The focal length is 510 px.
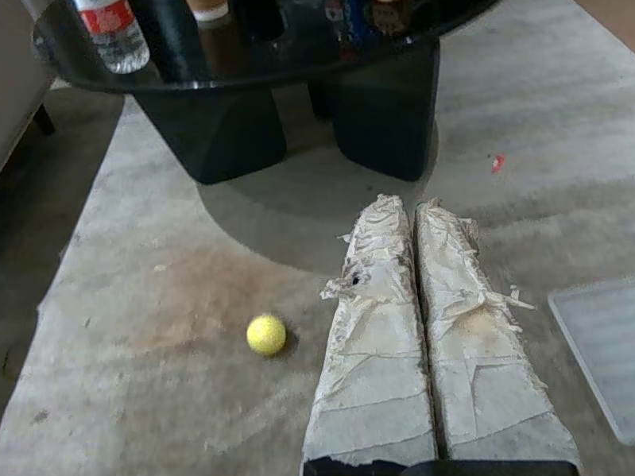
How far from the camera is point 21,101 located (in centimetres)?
135.3

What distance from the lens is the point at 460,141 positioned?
1.235 meters

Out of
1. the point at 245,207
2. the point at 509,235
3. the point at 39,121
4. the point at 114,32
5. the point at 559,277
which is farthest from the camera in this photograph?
the point at 39,121

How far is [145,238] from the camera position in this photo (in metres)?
1.202

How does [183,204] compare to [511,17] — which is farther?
[511,17]

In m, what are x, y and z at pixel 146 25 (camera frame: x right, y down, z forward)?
(-0.296, -0.370, 0.929)

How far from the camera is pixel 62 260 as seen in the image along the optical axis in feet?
3.946

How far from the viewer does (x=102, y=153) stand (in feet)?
4.957

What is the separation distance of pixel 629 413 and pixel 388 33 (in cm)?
65.5

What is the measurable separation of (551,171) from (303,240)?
570 mm

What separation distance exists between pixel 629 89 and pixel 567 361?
86.6 centimetres

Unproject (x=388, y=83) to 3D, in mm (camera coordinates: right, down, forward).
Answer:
(139, -300, 993)

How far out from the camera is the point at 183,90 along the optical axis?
72.2cm

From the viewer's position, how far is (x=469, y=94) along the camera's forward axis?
1.374 metres

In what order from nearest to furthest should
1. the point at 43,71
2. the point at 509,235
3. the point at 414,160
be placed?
the point at 509,235 < the point at 414,160 < the point at 43,71

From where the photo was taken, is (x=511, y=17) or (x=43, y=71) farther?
(x=511, y=17)

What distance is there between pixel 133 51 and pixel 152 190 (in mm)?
597

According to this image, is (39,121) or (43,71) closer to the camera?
(43,71)

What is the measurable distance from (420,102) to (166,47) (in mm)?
461

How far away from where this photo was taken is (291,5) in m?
0.883

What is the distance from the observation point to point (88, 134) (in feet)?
5.249

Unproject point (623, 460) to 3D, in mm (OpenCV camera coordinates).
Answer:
(421, 307, 658)

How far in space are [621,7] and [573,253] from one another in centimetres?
115.1
